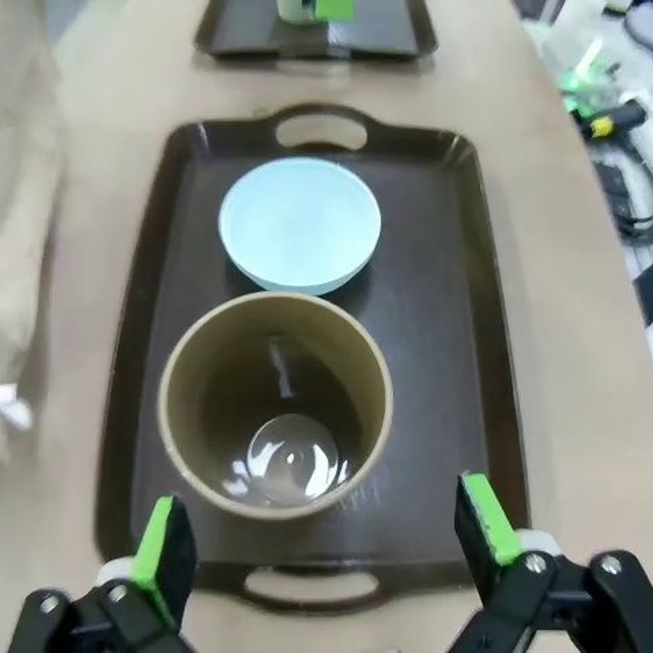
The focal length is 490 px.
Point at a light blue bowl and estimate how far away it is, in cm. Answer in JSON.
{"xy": [299, 218], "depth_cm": 34.3}
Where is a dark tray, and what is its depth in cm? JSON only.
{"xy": [426, 295], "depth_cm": 38.8}
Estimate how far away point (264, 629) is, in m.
0.28
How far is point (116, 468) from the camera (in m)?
0.30
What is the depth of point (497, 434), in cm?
33.8
